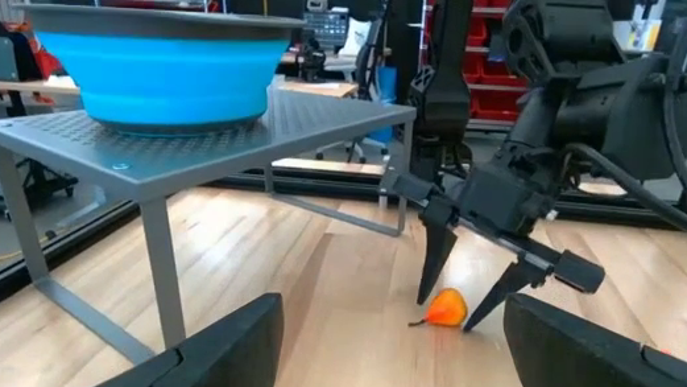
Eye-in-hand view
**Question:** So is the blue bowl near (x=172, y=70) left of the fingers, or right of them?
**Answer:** left

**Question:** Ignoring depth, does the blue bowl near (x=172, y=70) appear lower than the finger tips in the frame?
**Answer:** no

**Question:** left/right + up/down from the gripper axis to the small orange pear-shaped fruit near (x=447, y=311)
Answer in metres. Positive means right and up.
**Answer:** [0.066, -0.125]

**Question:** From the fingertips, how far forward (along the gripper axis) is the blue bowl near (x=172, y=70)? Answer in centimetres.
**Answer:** 19.6

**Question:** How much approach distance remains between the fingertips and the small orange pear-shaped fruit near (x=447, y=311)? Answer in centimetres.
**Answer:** 22.7

